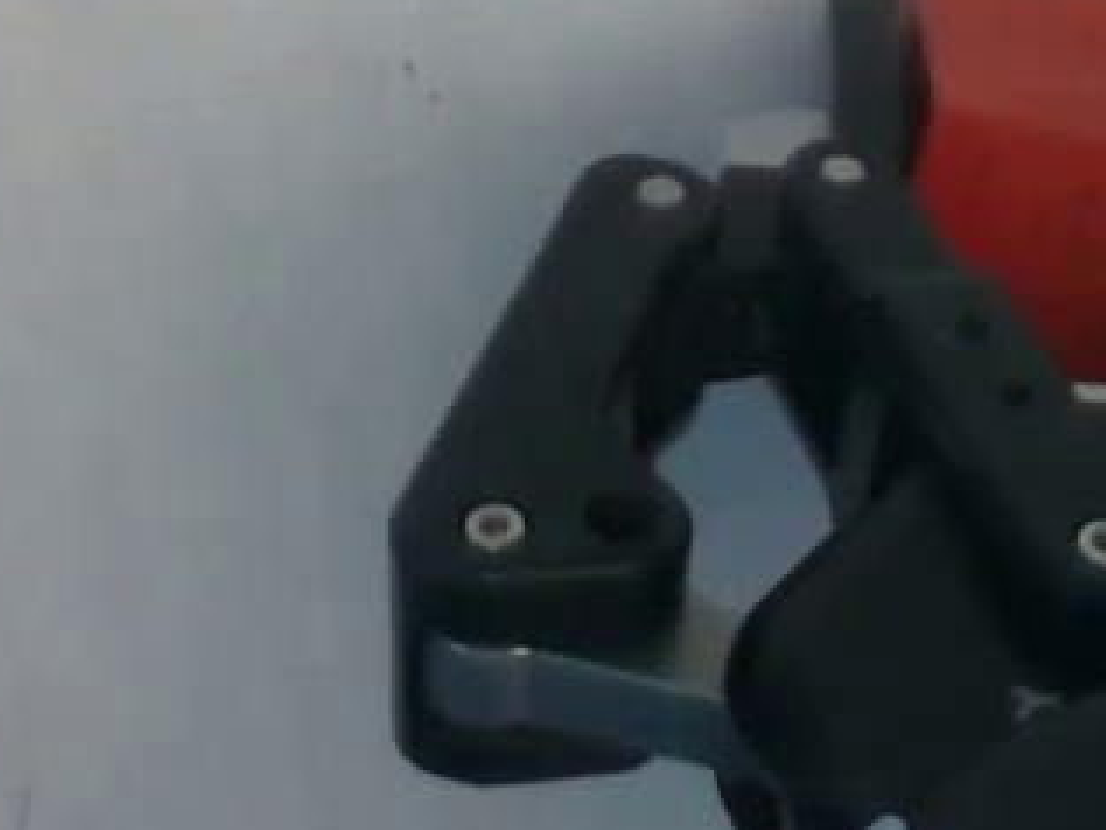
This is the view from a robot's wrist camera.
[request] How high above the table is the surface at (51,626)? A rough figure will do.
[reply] 0 centimeters
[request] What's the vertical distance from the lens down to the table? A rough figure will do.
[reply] 25 centimeters
